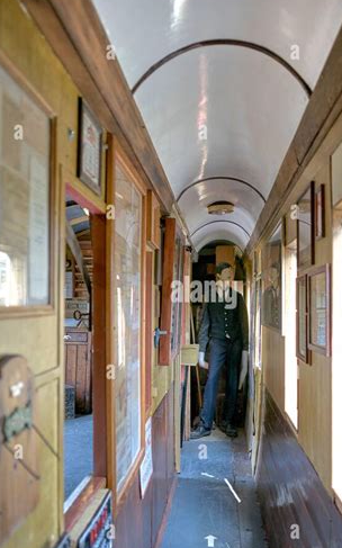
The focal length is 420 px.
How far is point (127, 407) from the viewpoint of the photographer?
1.99 meters

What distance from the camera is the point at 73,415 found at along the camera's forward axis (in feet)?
16.0

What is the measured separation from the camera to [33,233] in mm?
1095

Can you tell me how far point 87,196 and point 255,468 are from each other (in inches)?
154

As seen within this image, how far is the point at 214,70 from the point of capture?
234cm

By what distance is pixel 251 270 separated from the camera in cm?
638

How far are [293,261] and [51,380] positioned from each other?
7.55 feet

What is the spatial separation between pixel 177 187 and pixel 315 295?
2244mm

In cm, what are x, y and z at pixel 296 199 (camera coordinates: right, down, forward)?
(73, -42, 246)

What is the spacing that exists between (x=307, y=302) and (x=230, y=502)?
9.30ft

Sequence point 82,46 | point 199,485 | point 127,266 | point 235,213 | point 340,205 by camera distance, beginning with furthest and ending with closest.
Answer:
point 235,213 → point 199,485 → point 127,266 → point 340,205 → point 82,46

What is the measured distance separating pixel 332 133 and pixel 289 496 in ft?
6.77

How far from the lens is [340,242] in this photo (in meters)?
1.62

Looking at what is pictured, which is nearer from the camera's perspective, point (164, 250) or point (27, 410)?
point (27, 410)

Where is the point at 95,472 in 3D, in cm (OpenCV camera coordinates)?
(-31, 81, 168)

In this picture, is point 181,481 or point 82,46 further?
point 181,481

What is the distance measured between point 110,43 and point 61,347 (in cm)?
109

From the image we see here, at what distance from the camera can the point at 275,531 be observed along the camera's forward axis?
288 centimetres

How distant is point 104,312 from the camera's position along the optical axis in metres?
1.72

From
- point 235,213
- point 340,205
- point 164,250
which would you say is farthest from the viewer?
point 235,213

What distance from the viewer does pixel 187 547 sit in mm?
3137

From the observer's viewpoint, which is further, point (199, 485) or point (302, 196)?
point (199, 485)

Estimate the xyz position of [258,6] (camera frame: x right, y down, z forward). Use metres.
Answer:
(0.35, -1.04, 1.77)
